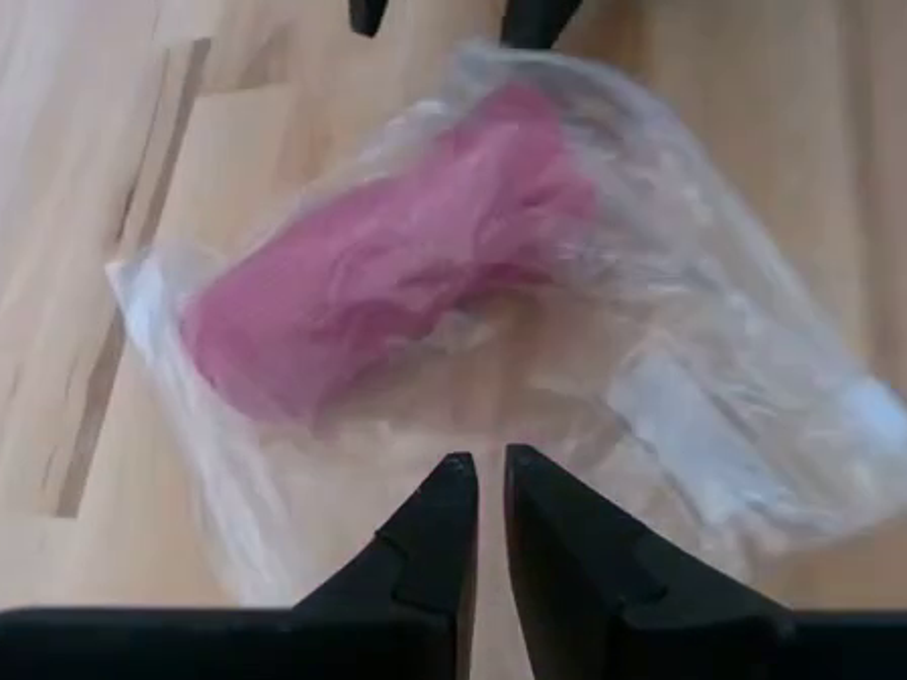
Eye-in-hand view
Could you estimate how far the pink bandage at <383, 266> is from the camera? I'd say 17 centimeters.
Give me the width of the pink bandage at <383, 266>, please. It measures about 5 centimeters.
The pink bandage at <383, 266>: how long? It measures roughly 12 centimeters.
